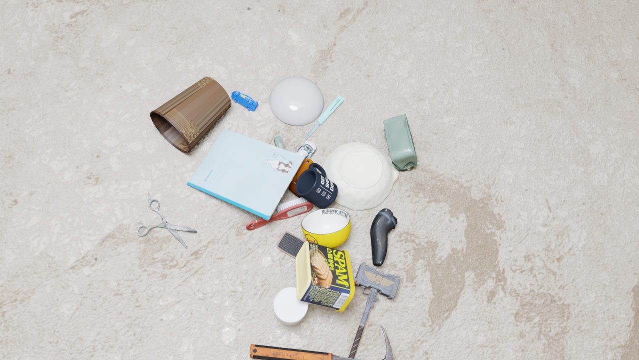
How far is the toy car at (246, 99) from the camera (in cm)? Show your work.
Edge pixels: (231, 93), (257, 108)
Real size parallel to the image plane ≈ 8.1 cm
Size in pixels = √((257 - 231)² + (108 - 93)²) = 30 px
Focal length ≈ 460 px
Distance from the camera = focal length · real size / size in pixels = 460 · 8.1 / 30 = 124.2 cm
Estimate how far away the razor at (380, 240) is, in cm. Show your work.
Edge pixels: (390, 210), (372, 263)
Real size parallel to the image plane ≈ 13.6 cm
Size in pixels = √((390 - 372)² + (263 - 210)²) = 56 px
Distance from the camera = focal length · real size / size in pixels = 460 · 13.6 / 56 = 111.7 cm
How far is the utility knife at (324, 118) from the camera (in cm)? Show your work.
Edge pixels: (342, 96), (304, 137)
Real size parallel to the image plane ≈ 14.9 cm
Size in pixels = √((342 - 304)² + (137 - 96)²) = 56 px
Distance from the camera = focal length · real size / size in pixels = 460 · 14.9 / 56 = 122.4 cm
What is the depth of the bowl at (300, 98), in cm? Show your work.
Edge pixels: (269, 101), (324, 101)
Real size parallel to the image plane ≈ 14.8 cm
Size in pixels = 324 - 269 = 55 px
Distance from the camera = focal length · real size / size in pixels = 460 · 14.8 / 55 = 123.8 cm
